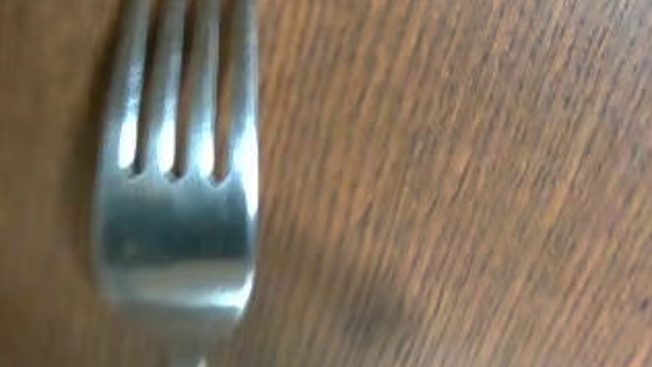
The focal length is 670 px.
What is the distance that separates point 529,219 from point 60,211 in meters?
0.086

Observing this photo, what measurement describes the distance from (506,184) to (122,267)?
7.1 cm

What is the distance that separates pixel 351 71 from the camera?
0.368 feet

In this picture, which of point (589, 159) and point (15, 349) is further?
point (15, 349)

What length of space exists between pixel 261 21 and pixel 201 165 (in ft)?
0.089

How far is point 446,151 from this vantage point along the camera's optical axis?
0.118 metres

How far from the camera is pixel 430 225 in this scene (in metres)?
0.124

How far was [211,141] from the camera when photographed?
0.115 meters

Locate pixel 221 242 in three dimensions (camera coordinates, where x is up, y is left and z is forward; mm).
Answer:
(-11, 19, 121)

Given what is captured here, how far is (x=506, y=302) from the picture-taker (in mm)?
130

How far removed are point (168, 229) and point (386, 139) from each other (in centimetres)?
4.2

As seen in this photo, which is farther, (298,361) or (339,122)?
(298,361)

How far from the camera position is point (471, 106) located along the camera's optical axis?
0.114 m

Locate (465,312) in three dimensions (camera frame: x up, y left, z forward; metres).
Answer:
(-0.024, -0.026, 0.131)

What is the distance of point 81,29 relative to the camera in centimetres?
11.0

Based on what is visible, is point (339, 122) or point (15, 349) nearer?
point (339, 122)

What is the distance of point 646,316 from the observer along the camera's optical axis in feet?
0.427

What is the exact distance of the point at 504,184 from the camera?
0.394 feet

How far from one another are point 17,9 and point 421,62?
69 mm

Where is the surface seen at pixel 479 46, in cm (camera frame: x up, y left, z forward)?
(2.2, -2.5, 11.0)

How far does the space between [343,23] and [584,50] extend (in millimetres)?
39
